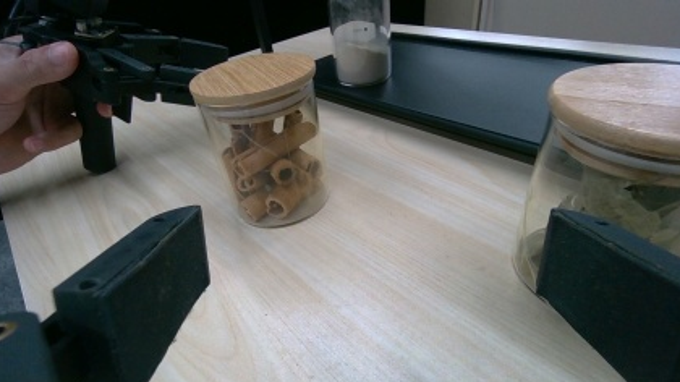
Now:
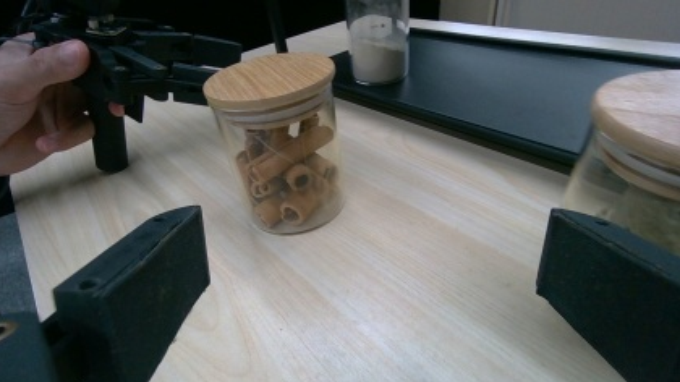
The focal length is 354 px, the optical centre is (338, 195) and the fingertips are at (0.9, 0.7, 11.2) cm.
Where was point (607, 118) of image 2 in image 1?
[561, 105]
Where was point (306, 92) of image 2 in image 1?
[288, 87]
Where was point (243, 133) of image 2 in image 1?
[228, 129]
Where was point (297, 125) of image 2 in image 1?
[281, 121]
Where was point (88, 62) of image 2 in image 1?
[77, 63]
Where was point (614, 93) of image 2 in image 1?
[568, 83]
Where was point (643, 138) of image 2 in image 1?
[589, 120]
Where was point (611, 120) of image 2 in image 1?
[563, 106]
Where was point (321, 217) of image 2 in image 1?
[305, 210]
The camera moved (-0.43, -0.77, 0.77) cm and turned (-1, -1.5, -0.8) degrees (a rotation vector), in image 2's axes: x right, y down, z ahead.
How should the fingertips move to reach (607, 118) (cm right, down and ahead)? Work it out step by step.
In image 1: (561, 105)
Lens distortion: small
Corrected for the turn = (561, 105) rotated by (1, 1.5, 0.8) degrees = (577, 100)
Parallax in x = 577 − 607 = -30 px
Pixels from centre = 577 − 338 = 239 px
Depth = (focal length × move right − pixels from centre × move ahead) / parallax = (354 × (-0.43) − 239 × 0.77) / (-30) = (-152.22 − 184.03) / (-30) = -336.25 / (-30) = 11.2 cm
Right of the camera = (x − centre x) × depth / focal length = (607 − 338) × 11.2 / 354 = 8.5 cm
Down from the camera = (y − centre y) × depth / focal length = (118 − 195) × 11.2 / 354 = -2.4 cm
Offset = (right, down, depth) − fingertips = (8.5, -2.4, 11.2) − (0.9, 0.7, 11.2) = (7.6, -3.1, 0.0) cm
Would the fingertips close on that exact spot? no
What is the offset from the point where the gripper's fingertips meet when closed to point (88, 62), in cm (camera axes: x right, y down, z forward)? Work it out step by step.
In image 1: (77, 63)
Lens distortion: small
Corrected for the turn = (77, 63) rotated by (1, 1.5, 0.8) degrees = (91, 55)
Parallax in y = 55 − 62 = -7 px, too small to triangulate
Estimated depth ≈ 22.8 cm
Right of the camera ≈ -16.3 cm
Down from the camera ≈ -8.7 cm
Offset = (right, down, depth) − fingertips = (-16.3, -8.7, 22.8) − (0.9, 0.7, 11.2) = (-17.2, -9.4, 11.6) cm
Would the fingertips close on that exact spot? no
